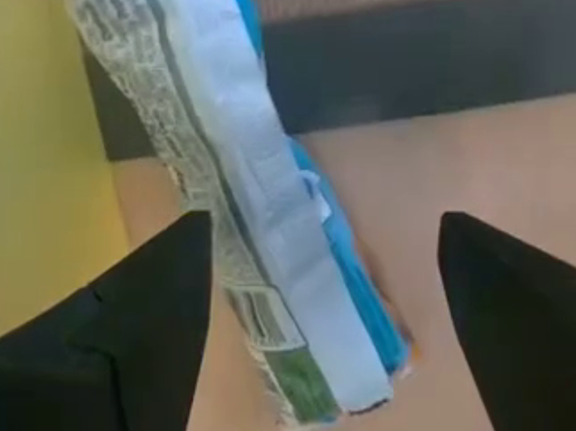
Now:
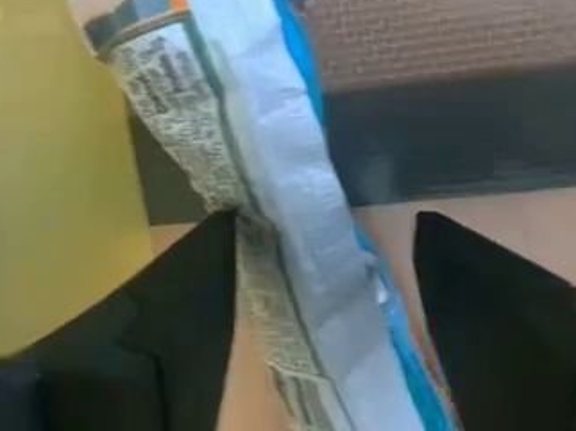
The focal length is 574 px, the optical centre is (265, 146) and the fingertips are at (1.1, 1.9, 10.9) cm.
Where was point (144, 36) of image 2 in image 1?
out of view
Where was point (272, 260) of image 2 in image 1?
[214, 177]
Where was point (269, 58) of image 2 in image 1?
out of view
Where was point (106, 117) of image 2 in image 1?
[61, 44]
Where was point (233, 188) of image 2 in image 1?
[172, 108]
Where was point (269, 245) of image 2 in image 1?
[210, 162]
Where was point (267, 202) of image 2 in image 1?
[205, 119]
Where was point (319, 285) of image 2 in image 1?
[259, 198]
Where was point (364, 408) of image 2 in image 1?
[310, 315]
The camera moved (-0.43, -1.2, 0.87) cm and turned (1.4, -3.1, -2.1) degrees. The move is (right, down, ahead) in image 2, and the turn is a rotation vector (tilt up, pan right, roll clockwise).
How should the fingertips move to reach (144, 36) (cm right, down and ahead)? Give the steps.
Match in image 1: out of view, so can't triangulate
Depth ≈ 9.2 cm
Right of the camera = (x - centre x) × depth / focal length = (144 - 265) × 9.2 / 574 = -1.9 cm
Down from the camera = (y - centre y) × depth / focal length = (36 - 146) × 9.2 / 574 = -1.8 cm
Offset = (right, down, depth) - fingertips = (-1.9, -1.8, 9.2) - (1.1, 1.9, 10.9) = (-3.0, -3.7, -1.7) cm
Between the fingers? no
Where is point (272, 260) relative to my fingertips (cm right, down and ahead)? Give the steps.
Match in image 1: (214, 177)
Lens distortion: small
Without the rotation = (214, 177) rotated by (-1.4, 3.1, 2.1) degrees = (244, 190)
Shift in y = 190 - 260 = -70 px
Pixels from centre = 190 - 146 = 44 px
Depth = (focal length × move down - pixels from centre × move ahead) / shift = (574 × (-1.2) - 44 × 0.87) / (-70) = (-688.8 - 38.28) / (-70) = -727.08 / (-70) = 10.4 cm
Right of the camera = (x - centre x) × depth / focal length = (272 - 265) × 10.4 / 574 = 0.1 cm
Down from the camera = (y - centre y) × depth / focal length = (260 - 146) × 10.4 / 574 = 2.1 cm
Offset = (right, down, depth) - fingertips = (0.1, 2.1, 10.4) - (1.1, 1.9, 10.9) = (-1.0, 0.2, -0.5) cm
Between the fingers? yes
